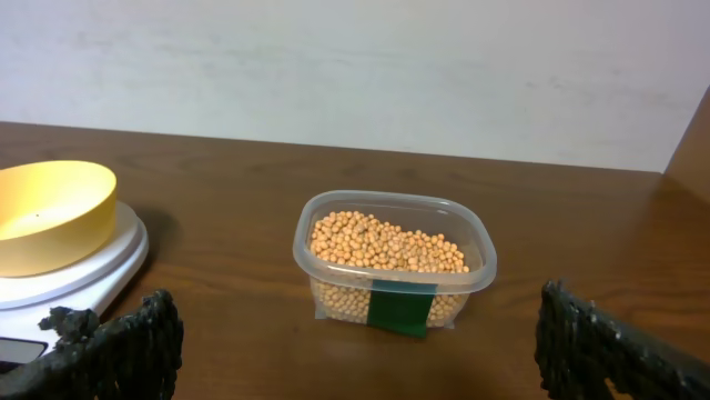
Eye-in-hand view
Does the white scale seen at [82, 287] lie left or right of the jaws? left
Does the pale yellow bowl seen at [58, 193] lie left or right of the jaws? left
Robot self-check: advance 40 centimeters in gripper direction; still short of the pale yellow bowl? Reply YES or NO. NO
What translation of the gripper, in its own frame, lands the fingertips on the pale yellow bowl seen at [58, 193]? 27.3 centimeters to the left; 6.2 centimeters down; 22.7 centimeters forward
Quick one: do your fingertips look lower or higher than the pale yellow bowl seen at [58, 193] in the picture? lower
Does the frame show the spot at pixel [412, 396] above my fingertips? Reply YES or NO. NO
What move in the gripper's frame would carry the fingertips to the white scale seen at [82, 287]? 21.1 centimeters to the left; 10.8 centimeters down; 15.1 centimeters forward
